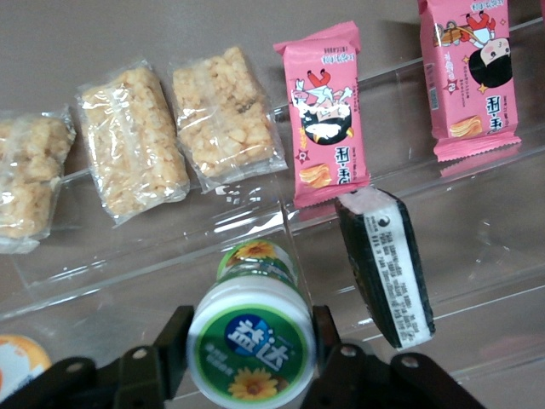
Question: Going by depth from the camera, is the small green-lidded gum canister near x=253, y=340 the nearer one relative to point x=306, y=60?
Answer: Yep.

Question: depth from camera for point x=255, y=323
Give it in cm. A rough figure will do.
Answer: 13 cm.

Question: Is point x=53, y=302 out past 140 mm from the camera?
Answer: Yep.

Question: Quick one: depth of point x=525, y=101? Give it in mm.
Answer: 280 mm.

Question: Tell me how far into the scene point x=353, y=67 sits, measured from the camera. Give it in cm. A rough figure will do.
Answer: 22 cm.

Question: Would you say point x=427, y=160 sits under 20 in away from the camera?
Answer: Yep.

